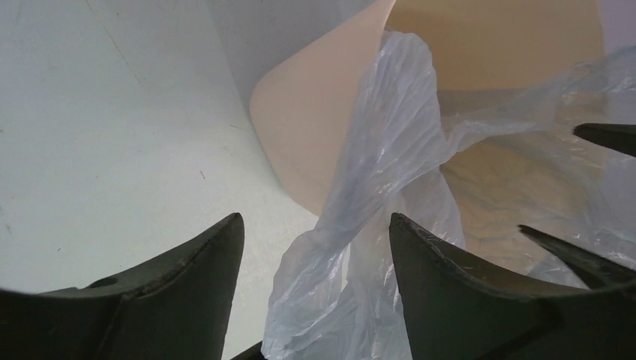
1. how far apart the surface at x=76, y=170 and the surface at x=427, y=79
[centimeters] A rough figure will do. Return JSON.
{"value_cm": 33}
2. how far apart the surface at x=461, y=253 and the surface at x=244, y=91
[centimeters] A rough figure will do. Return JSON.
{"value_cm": 33}
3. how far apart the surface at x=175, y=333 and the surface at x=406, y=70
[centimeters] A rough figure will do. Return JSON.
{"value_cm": 13}
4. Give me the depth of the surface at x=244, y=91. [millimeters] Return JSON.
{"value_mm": 375}
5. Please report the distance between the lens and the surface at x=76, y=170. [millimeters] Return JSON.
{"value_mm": 310}
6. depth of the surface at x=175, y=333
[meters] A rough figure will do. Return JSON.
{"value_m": 0.08}
